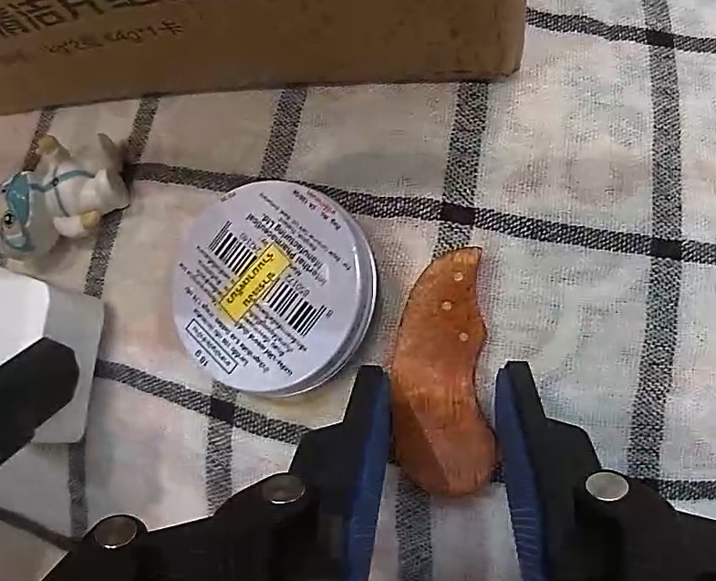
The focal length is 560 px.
> Depth to the point at <246, 520>, please.
I'd estimate 75 mm.
> How far back from the lens is the tin @ <272, 289>?
About 124 mm from the camera.
> Estimate depth: the point at <57, 25>.
I'd estimate 118 mm.
> How far away from the viewer does the point at <466, 91> sit?
138 mm from the camera.
